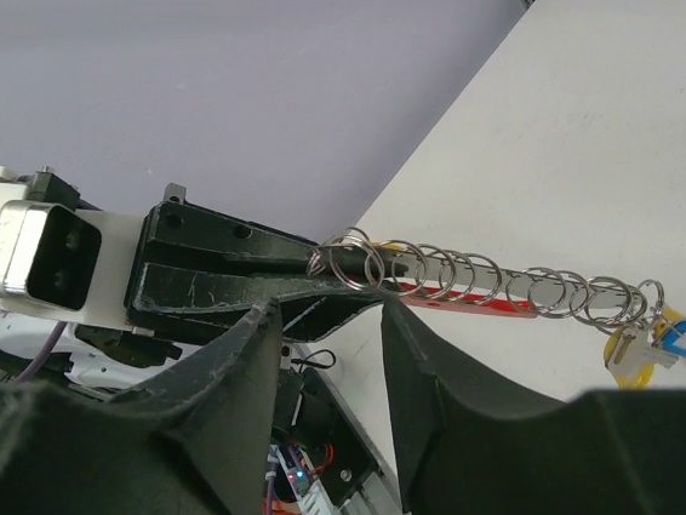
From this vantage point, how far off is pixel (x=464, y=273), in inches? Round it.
About 7in
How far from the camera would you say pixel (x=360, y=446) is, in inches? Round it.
About 22in
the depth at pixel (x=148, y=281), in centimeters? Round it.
About 21cm
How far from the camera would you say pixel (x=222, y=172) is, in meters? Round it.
About 0.75m
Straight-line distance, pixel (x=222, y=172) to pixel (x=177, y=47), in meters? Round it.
About 0.19m
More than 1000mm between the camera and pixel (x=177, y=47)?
No
